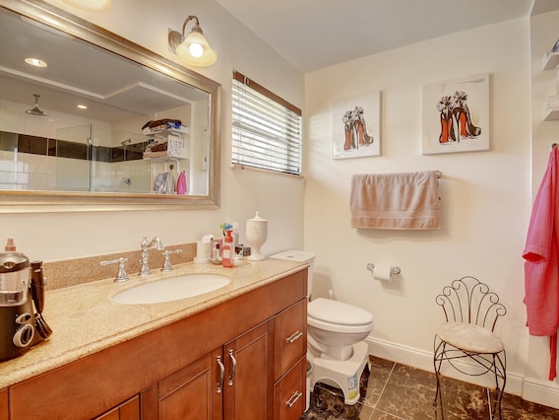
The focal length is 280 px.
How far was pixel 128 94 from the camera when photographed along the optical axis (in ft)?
4.28

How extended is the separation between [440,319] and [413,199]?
90 cm

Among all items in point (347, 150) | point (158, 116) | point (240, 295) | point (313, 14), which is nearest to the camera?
point (240, 295)

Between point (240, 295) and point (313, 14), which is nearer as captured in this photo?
point (240, 295)

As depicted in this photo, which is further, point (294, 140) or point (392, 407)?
point (294, 140)

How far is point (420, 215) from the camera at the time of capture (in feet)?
6.42

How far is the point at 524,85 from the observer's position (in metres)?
1.72

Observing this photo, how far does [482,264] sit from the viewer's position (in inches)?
73.1

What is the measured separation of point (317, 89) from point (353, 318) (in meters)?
1.94

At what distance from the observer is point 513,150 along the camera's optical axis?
1.75 meters

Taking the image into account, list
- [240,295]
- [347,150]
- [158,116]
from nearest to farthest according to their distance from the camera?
[240,295] < [158,116] < [347,150]

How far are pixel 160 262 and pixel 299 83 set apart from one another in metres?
1.95

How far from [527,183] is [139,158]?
226cm

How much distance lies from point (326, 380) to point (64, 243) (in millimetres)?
1647

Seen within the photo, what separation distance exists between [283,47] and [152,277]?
188 cm

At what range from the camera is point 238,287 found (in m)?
1.10

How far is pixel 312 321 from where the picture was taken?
1.80 meters

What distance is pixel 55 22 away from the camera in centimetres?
105

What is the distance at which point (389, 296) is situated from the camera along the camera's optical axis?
2174 millimetres

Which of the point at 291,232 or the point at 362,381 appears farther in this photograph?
the point at 291,232

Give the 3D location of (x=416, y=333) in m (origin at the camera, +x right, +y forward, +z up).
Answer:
(1.04, 2.07, -0.93)

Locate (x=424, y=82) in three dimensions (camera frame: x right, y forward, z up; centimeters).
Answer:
(108, 203, 95)

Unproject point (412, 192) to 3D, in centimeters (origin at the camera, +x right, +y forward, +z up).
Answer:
(97, 199, 13)
